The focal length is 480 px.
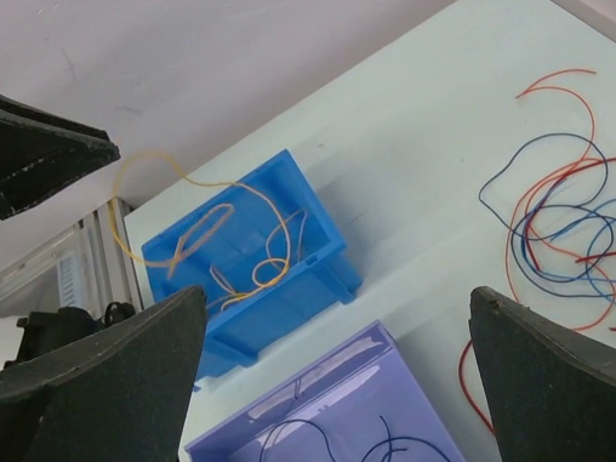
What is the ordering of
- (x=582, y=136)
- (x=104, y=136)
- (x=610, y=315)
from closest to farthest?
(x=104, y=136) < (x=610, y=315) < (x=582, y=136)

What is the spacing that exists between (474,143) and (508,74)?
0.115m

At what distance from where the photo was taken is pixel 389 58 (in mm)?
704

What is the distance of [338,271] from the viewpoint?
19.52 inches

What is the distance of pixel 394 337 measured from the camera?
1.639ft

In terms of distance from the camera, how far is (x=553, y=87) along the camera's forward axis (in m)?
0.566

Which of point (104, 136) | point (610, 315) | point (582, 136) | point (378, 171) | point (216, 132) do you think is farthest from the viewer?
point (216, 132)

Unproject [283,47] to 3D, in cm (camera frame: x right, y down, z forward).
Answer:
(-3.6, -27.1, 71.1)

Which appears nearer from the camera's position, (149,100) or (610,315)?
(610,315)

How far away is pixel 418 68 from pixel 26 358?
597 millimetres

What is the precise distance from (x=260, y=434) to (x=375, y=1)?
61.5 centimetres

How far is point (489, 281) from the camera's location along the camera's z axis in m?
0.486

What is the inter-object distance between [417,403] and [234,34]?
1.755ft

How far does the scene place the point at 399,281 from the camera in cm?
52.8

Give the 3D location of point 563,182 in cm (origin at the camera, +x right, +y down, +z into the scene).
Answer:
(28.1, -5.4, 50.4)

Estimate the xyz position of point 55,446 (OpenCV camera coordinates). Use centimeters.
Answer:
(-3.8, 3.3, 7.3)

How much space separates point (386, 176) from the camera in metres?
0.604

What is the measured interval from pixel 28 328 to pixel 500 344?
51.2 centimetres

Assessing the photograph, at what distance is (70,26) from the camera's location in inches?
23.40

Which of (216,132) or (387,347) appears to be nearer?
(387,347)

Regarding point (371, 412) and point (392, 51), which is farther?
point (392, 51)

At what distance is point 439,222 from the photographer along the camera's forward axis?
0.543 meters

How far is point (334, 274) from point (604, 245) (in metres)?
0.275
